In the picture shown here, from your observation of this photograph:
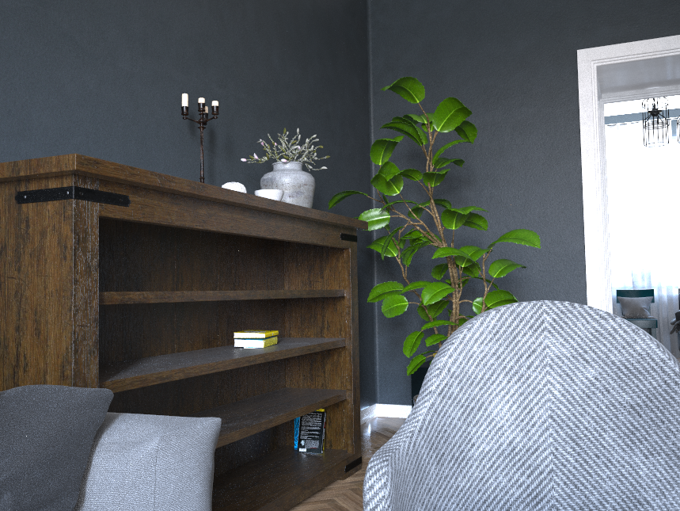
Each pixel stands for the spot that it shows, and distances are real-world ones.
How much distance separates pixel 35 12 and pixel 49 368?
1.14 metres

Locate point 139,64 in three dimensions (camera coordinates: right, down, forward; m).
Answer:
(-0.74, -0.71, 2.58)

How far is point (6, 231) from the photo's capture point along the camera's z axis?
1.77 metres

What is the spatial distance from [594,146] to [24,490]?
3.87 metres

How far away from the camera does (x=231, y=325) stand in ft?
9.91

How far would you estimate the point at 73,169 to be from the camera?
1634 millimetres

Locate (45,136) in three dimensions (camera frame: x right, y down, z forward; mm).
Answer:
(-912, -368, 2155)

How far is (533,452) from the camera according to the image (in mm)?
1314

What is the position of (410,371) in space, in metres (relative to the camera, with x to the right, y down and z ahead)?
(0.35, 0.57, 3.46)

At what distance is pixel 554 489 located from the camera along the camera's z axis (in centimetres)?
130

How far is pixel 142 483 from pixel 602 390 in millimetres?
846

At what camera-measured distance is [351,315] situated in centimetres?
327

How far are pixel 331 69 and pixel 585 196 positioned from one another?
1712mm

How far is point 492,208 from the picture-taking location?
14.7 feet

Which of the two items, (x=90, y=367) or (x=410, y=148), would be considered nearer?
(x=90, y=367)

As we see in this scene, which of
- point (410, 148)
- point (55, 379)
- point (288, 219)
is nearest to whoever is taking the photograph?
point (55, 379)

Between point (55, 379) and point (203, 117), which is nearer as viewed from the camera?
point (55, 379)

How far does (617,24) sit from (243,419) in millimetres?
3285

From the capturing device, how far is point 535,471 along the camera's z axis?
1309mm

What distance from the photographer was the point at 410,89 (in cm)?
357

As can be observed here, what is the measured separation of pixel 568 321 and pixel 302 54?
2895mm

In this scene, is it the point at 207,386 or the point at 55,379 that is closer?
the point at 55,379

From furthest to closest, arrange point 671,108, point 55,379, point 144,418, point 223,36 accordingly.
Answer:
point 671,108 → point 223,36 → point 55,379 → point 144,418
